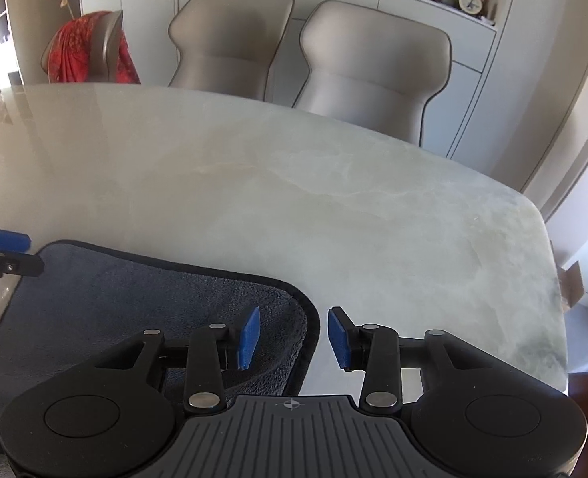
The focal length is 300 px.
**Distance of the spot at pixel column 150, row 246 from the lens?**
247 mm

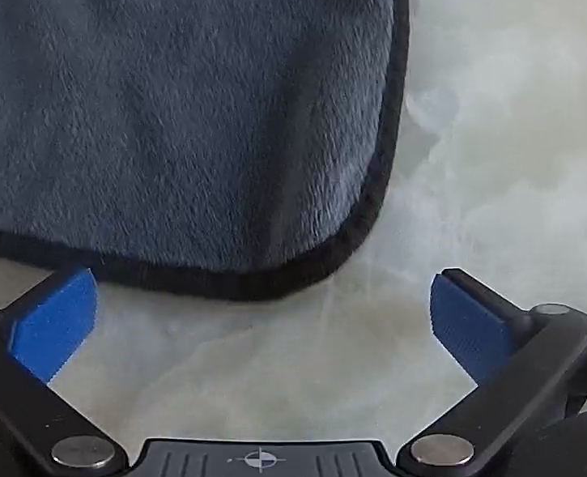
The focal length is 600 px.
**Distance of the spot at pixel column 479, row 274 from the lens?**
171 mm

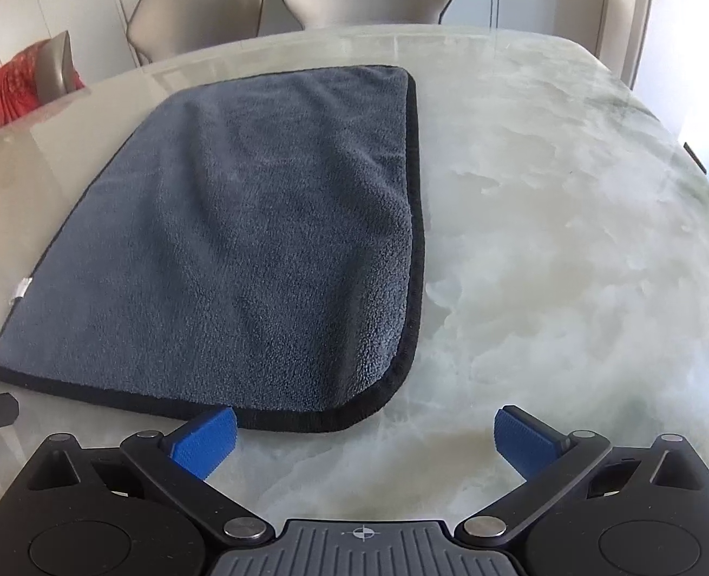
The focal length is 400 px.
**Distance of the spot at pixel column 248, row 273 from the lens?**
205 mm

